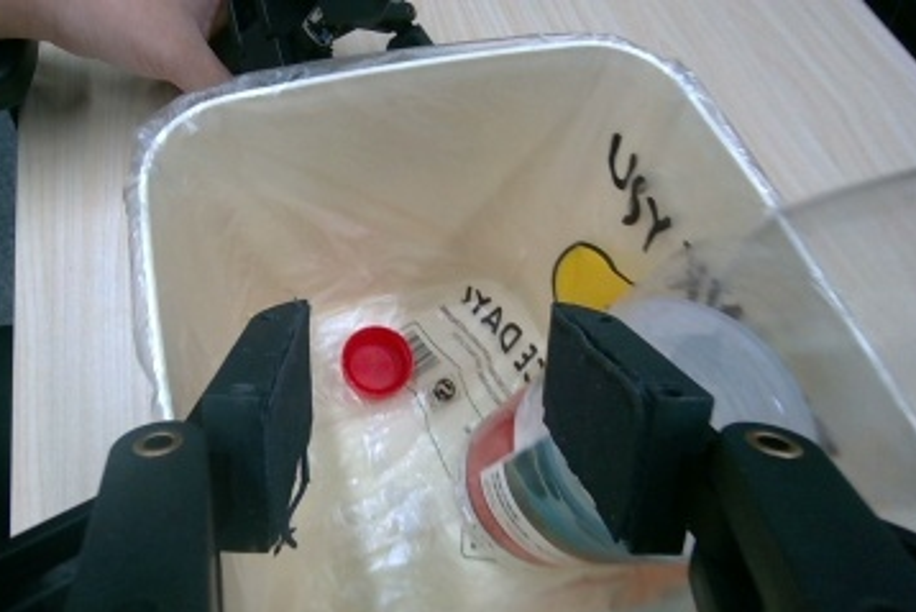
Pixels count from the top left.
Operator: If you scatter-plot the objects' pixel coordinates on matplotlib's default y-up axes without inverting them, which of the red cap at column 377, row 359 or the plastic bottle at column 530, row 492 is plotted higher?
[a] the red cap
[b] the plastic bottle
Robot: [b]
Operator: If a scanner read the photo column by column starting from the right, which would it reach first: the red cap at column 377, row 359 or the plastic bottle at column 530, row 492?
[a] the red cap
[b] the plastic bottle
Robot: [b]
Operator: If tape were laid horizontally from the left edge of the picture, which would it reach using less tape, the plastic bottle at column 530, row 492 or the red cap at column 377, row 359?
[a] the red cap
[b] the plastic bottle
Robot: [a]
